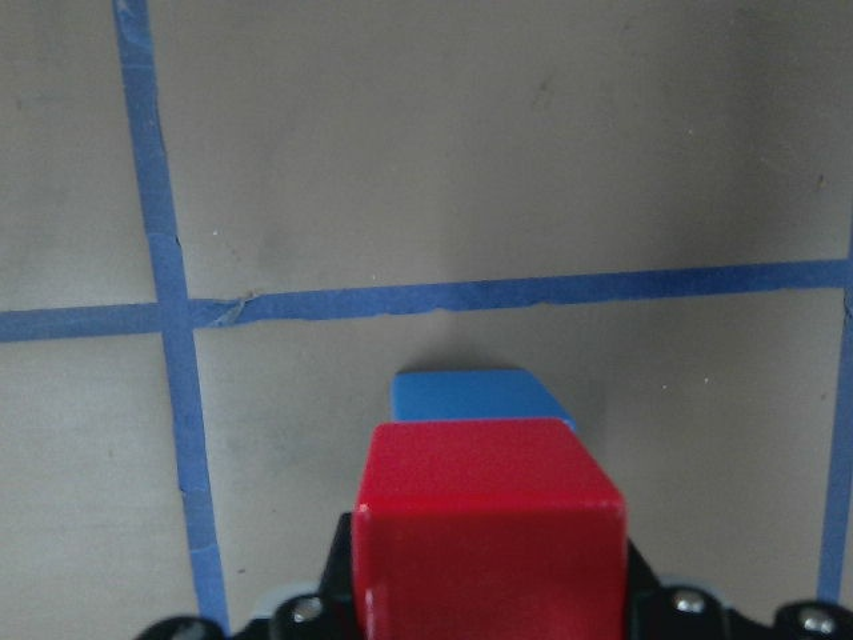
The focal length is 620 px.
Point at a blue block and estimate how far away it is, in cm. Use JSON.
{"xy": [455, 396], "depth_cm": 18.9}
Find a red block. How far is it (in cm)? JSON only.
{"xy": [489, 520], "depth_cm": 11.2}
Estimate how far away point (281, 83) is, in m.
0.19
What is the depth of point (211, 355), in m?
0.20
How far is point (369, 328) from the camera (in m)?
0.21
